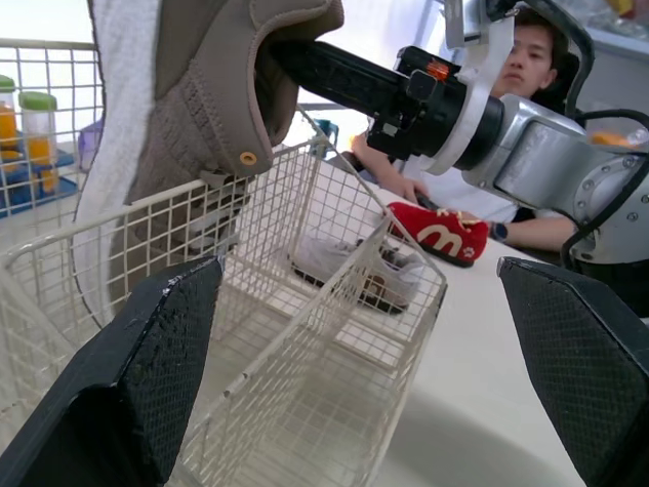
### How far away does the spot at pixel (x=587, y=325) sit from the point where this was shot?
Roughly 6.7 centimeters

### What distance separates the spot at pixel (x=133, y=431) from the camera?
Roughly 6.0 centimeters

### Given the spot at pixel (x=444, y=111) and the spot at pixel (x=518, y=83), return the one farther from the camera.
The spot at pixel (x=518, y=83)

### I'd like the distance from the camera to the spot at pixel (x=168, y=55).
Roughly 17.2 centimeters

